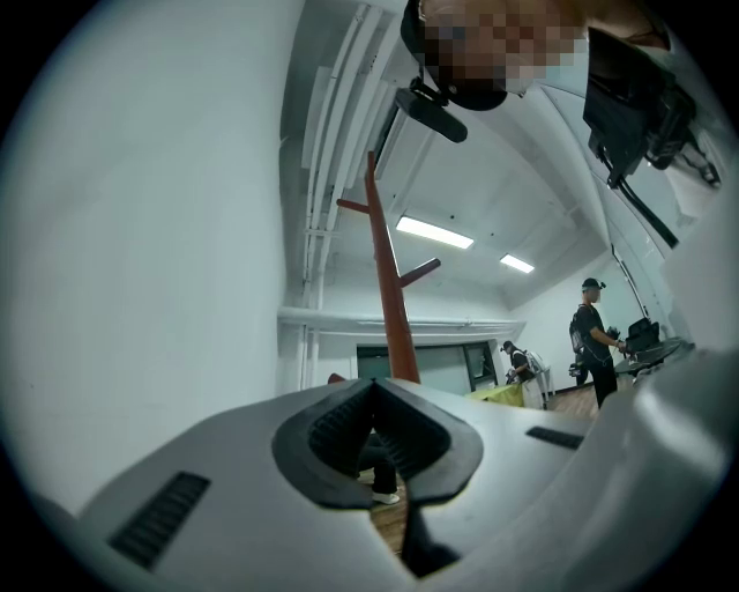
pixel [359, 306] z-depth (m)	2.55
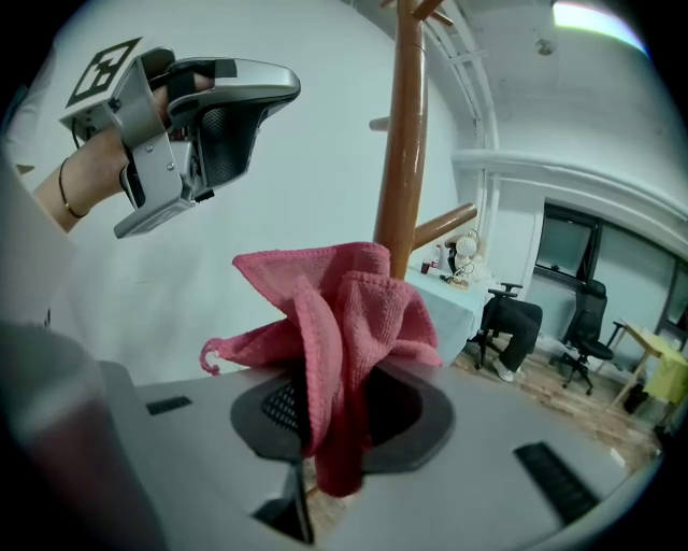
pixel [345, 145] z-depth (m)	0.61
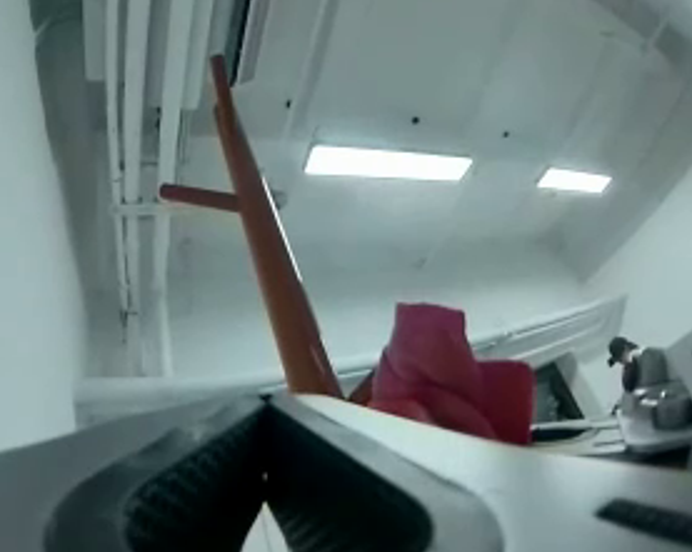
pixel [191, 38] z-depth (m)	1.15
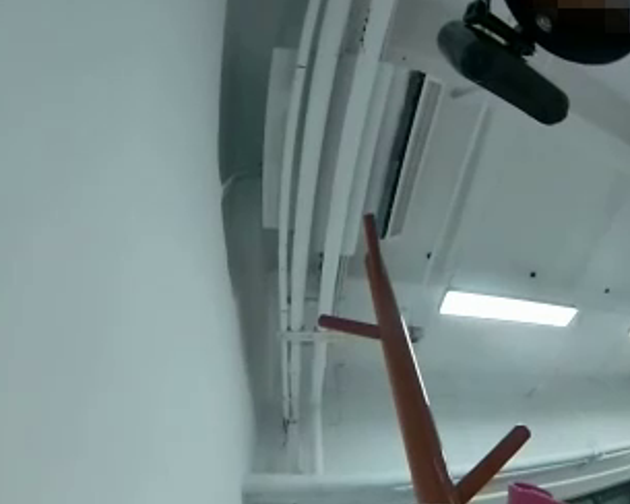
pixel [348, 145] z-depth (m)	1.38
